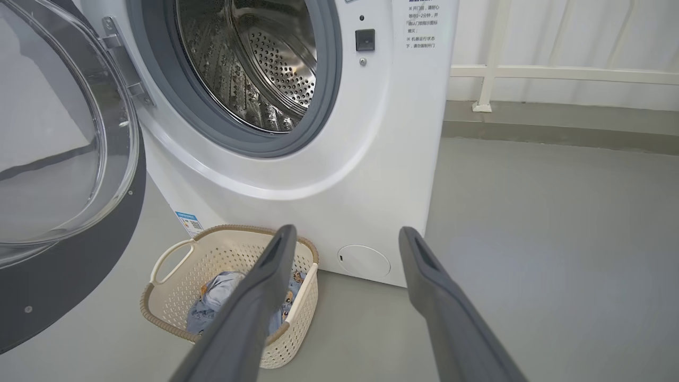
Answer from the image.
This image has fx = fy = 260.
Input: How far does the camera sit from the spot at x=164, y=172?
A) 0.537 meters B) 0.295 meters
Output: A)
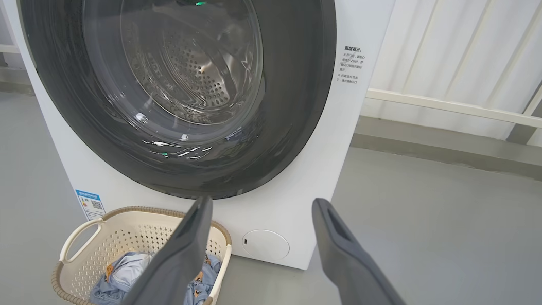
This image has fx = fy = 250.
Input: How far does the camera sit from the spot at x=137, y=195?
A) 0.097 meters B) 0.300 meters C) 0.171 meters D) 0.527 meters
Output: D)
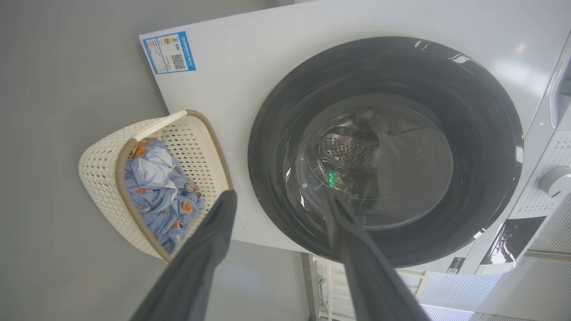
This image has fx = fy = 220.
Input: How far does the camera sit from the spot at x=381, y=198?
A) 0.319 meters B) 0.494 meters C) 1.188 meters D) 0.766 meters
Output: B)
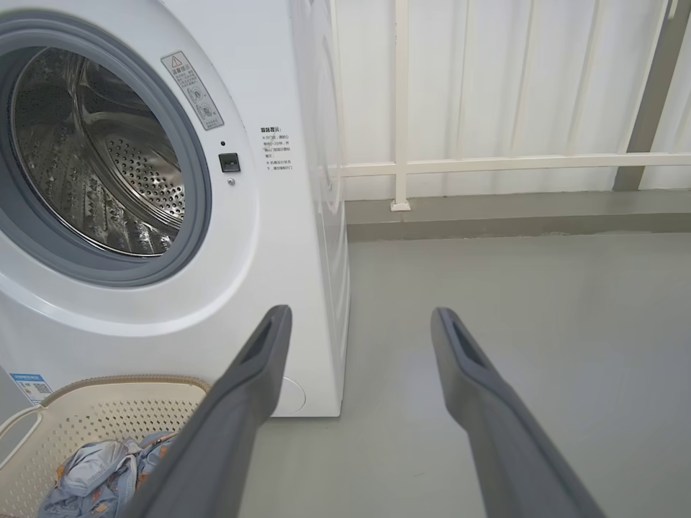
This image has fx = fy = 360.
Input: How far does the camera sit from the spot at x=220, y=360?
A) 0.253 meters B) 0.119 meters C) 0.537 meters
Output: C)
